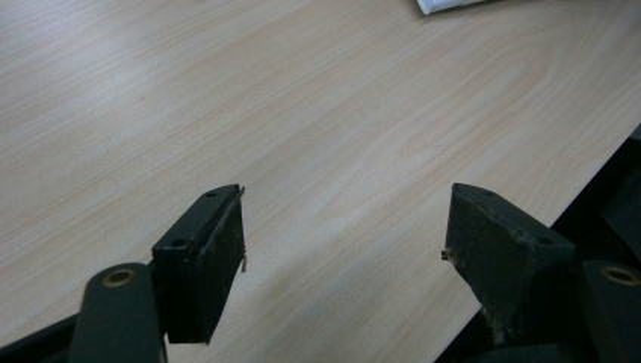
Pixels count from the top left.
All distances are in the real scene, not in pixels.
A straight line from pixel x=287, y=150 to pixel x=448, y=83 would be 98 mm long.
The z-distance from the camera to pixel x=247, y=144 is 164 mm.
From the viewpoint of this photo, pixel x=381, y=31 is 207 mm away.
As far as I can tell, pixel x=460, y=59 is 193 mm from the camera.
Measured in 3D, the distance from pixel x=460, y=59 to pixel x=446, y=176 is 83 mm.
